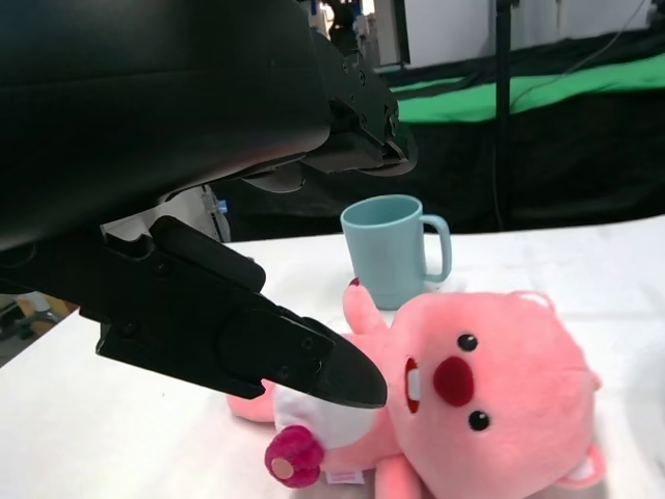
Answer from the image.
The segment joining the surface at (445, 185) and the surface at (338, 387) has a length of 0.790 m.
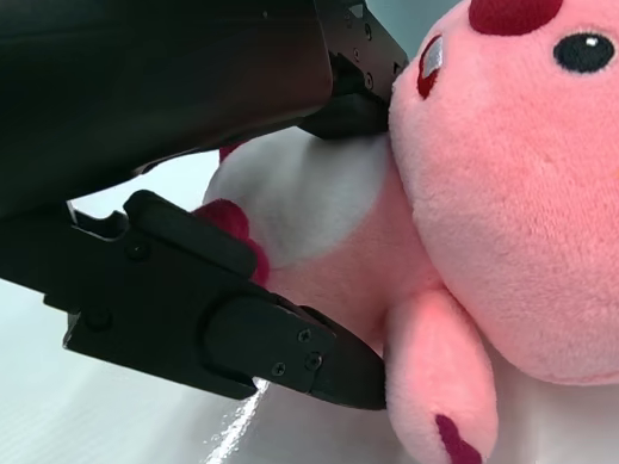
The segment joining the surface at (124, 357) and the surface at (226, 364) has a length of 0.019 m.
